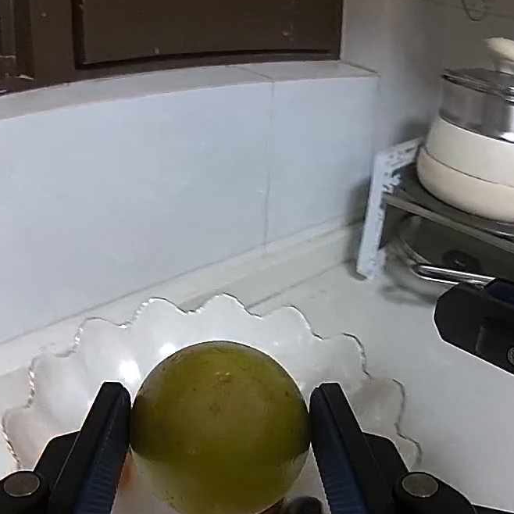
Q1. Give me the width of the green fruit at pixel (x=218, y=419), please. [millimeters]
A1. About 43 millimeters

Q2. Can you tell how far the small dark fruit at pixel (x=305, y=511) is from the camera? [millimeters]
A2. About 289 millimeters

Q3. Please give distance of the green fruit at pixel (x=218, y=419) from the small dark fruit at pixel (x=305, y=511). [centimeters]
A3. About 23.4 centimeters

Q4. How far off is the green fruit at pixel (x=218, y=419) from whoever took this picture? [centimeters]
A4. About 10.2 centimeters

